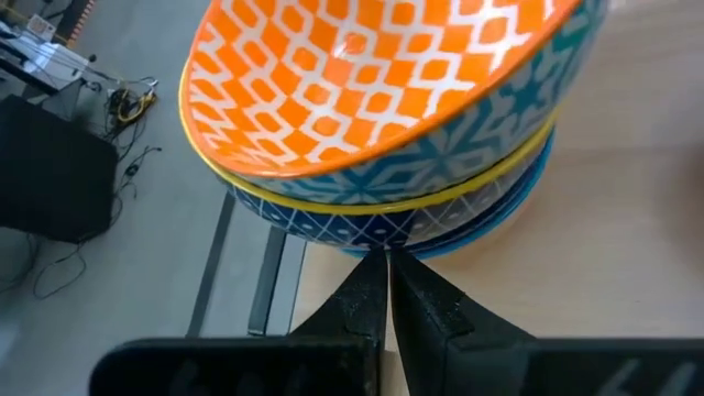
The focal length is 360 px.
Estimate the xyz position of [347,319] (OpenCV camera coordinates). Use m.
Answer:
(-0.001, 0.021, 0.063)

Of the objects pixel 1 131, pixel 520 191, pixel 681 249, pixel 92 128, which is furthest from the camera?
pixel 92 128

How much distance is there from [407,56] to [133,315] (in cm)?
187.1

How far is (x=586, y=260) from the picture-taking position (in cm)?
15.5

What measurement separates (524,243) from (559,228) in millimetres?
17

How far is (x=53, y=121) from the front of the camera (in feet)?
6.325

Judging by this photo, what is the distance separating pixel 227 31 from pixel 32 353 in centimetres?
248.0

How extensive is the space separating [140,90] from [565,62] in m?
2.791

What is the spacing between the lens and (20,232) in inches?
91.56

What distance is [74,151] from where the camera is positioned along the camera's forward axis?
197.0 centimetres

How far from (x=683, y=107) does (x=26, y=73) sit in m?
3.570

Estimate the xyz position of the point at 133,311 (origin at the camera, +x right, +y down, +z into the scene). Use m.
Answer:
(-1.012, 0.503, 1.614)

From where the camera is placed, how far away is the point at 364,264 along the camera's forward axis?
9.2 centimetres

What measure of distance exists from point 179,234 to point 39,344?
1004mm

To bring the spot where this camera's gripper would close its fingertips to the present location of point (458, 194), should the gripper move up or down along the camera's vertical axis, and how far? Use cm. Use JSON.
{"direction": "up", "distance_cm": 2.1}

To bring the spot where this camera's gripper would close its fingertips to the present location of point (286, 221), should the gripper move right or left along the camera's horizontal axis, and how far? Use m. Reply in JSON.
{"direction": "left", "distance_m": 0.029}

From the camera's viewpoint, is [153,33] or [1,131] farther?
[153,33]

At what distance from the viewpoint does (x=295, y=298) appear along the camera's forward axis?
20.0cm

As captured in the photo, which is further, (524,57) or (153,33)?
(153,33)

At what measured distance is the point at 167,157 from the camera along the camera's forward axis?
1.956 meters

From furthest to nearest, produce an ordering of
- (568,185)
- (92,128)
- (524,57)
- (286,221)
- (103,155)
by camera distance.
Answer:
(92,128) > (103,155) > (568,185) > (286,221) > (524,57)

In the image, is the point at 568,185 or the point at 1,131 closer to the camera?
the point at 568,185

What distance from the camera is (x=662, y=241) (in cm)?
14.7

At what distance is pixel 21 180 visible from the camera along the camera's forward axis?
1699 millimetres

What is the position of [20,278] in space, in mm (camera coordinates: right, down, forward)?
(-2024, 466, 2133)

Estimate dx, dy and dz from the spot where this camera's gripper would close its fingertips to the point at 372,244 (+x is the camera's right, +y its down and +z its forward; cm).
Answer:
(-0.5, -0.7, -0.9)

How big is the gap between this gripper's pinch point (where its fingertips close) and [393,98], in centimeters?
7.2
